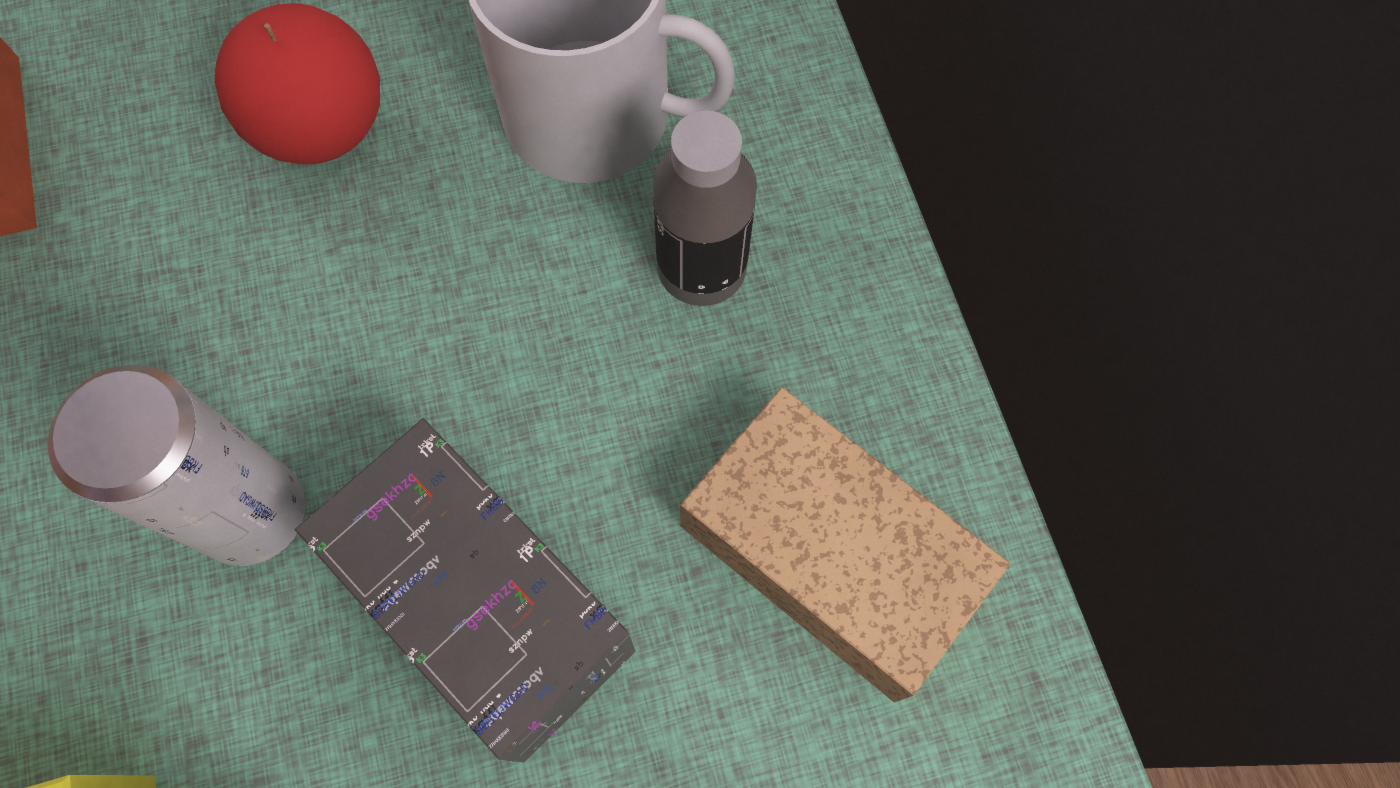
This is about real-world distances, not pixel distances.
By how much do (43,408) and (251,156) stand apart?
0.17m

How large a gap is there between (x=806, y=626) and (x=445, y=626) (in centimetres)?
16.5

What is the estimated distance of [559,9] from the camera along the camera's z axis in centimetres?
58.4

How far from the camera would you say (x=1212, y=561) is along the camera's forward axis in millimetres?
767

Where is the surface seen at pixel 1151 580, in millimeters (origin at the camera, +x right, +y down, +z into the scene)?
(359, 148, 864)

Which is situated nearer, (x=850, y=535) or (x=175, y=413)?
(x=175, y=413)

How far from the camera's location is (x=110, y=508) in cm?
40.3

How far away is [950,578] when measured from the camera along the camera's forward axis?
47.2 centimetres

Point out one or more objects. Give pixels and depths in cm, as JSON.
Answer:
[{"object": "can", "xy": [174, 466], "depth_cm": 39.6}]

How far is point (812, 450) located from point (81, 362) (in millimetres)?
369

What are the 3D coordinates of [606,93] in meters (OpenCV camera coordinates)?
(-0.044, -0.143, 0.516)

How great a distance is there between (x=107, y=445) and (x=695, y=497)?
232 millimetres

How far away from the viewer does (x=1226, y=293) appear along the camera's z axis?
669mm

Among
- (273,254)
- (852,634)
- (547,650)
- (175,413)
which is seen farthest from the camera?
(273,254)

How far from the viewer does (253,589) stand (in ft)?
1.68

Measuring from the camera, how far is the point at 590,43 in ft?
2.01

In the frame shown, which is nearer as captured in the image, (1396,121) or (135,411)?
(135,411)

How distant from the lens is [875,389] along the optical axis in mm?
549
